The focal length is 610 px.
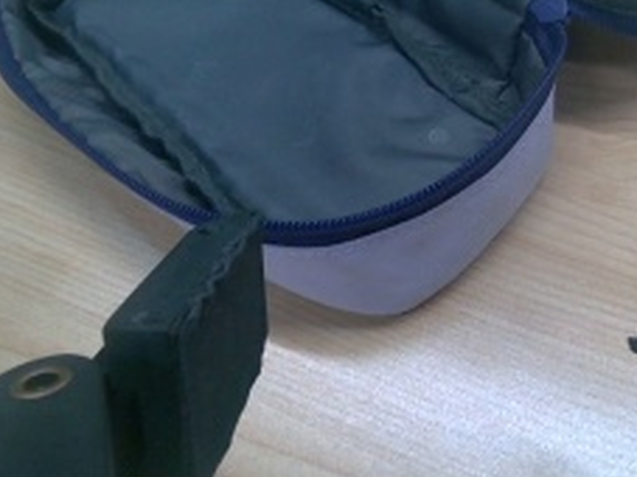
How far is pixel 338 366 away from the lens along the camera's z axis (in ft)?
0.567

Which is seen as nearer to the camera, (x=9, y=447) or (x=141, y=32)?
(x=9, y=447)

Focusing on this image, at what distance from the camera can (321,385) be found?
0.561 ft

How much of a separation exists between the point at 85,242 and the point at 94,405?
15.7 centimetres

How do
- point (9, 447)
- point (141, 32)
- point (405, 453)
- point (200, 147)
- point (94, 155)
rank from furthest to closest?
point (141, 32) → point (200, 147) → point (94, 155) → point (405, 453) → point (9, 447)

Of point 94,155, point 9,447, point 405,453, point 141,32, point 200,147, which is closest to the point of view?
point 9,447

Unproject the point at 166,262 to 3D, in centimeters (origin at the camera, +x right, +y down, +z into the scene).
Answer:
(-2.0, 0.3, 8.7)

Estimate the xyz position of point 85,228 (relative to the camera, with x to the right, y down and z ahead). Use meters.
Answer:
(-0.076, -0.004, 0.215)

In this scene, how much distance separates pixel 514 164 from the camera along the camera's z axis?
16.1 centimetres

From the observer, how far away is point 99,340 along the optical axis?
0.192 metres

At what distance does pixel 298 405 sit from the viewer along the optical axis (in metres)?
0.169

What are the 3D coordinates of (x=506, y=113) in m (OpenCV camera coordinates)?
(0.064, -0.042, 0.200)

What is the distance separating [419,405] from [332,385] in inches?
0.97

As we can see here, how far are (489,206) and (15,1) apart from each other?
7.64 inches

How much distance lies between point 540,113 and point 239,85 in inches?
4.50

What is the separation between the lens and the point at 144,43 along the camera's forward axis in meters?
0.246

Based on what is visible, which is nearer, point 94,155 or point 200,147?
point 94,155

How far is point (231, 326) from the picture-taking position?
8.5 cm

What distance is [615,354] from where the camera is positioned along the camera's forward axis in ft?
0.520

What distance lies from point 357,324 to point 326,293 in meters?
0.018

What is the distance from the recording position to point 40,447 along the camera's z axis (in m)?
0.061

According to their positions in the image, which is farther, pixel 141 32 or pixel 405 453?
pixel 141 32

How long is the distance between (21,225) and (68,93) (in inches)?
1.89
